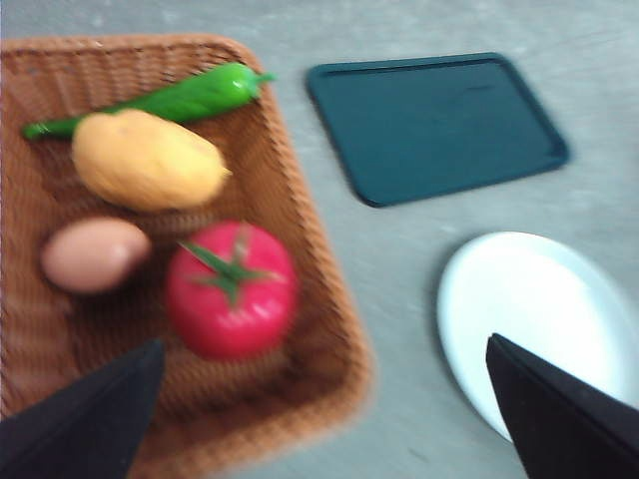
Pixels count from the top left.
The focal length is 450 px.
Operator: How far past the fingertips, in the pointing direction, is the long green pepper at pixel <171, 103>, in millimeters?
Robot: 240 millimeters
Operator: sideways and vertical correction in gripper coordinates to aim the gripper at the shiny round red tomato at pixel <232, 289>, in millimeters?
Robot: Left: 53 millimeters / down: 42 millimeters
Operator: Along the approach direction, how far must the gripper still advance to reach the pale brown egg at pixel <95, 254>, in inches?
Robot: 5.8 inches
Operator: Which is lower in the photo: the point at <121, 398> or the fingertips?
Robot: The point at <121, 398>
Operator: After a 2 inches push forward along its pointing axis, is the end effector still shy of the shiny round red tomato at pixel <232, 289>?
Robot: Yep
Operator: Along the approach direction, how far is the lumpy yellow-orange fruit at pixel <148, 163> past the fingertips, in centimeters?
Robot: 17.9 centimeters
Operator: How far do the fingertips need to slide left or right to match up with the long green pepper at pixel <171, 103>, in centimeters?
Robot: Left: 11.4 centimeters
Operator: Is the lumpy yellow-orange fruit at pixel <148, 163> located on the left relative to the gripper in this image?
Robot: Yep
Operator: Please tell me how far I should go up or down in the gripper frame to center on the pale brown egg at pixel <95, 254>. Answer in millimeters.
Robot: Down: 33 millimeters
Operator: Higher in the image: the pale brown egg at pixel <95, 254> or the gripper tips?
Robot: The pale brown egg at pixel <95, 254>
